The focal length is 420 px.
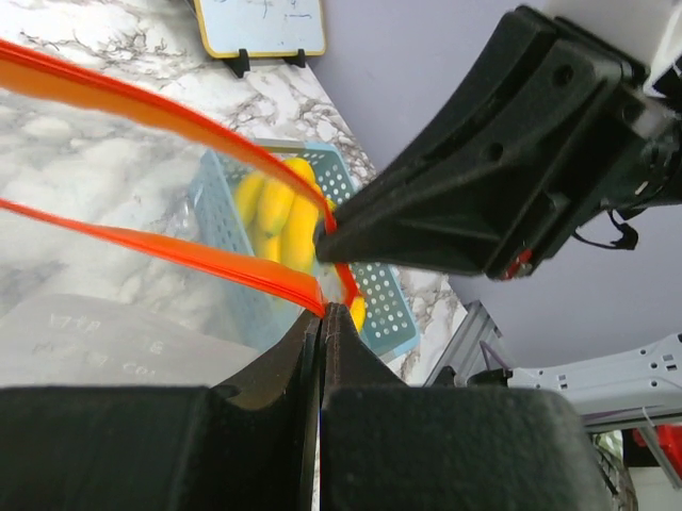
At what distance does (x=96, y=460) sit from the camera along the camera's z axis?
0.097 feet

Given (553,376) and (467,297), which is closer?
(553,376)

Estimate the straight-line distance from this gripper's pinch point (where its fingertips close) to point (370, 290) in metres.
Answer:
0.439

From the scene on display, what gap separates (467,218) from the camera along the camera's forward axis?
18.4cm

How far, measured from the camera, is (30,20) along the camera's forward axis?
0.446m

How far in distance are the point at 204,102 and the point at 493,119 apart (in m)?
0.510

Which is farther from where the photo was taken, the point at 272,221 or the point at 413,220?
the point at 272,221

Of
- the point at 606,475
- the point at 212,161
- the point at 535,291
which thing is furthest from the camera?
the point at 606,475

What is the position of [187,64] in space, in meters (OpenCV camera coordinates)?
(-0.220, -0.274, 0.577)

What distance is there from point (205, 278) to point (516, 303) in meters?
0.603

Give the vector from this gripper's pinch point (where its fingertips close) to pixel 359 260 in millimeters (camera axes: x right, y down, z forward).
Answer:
(14, -19, 35)

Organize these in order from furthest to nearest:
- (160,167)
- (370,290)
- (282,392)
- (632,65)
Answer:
(370,290), (160,167), (632,65), (282,392)

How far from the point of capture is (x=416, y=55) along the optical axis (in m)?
0.725

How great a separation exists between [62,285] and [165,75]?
12.56 inches

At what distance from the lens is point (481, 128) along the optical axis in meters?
0.166

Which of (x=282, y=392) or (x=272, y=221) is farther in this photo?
(x=272, y=221)

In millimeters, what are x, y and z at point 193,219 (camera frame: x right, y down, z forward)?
(-176, -48, 485)

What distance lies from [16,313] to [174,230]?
16.7 centimetres

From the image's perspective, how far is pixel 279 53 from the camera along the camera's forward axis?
69.2 cm

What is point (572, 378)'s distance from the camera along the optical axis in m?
0.473

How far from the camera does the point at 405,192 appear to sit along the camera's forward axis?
16.7 cm

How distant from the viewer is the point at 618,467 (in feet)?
3.337

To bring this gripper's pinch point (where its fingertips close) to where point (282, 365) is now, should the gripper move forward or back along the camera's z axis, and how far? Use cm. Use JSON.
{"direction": "back", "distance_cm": 6.1}

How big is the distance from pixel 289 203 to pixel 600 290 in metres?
0.578

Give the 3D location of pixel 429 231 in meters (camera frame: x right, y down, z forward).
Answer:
(0.038, -0.013, 0.185)

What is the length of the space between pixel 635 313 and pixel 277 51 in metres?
0.744

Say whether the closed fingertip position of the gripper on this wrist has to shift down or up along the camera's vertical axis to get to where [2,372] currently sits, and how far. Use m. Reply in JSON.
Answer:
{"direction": "down", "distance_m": 0.064}
